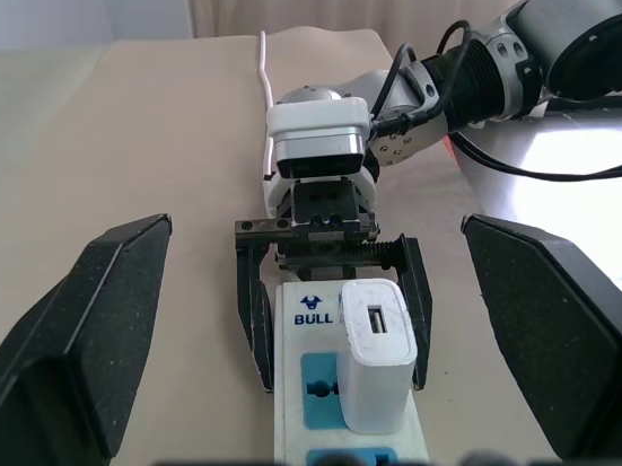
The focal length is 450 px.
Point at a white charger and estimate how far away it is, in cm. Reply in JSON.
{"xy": [375, 368], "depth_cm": 15.6}
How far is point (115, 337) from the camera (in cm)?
7.1
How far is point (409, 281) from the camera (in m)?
0.223
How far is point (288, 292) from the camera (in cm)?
23.6
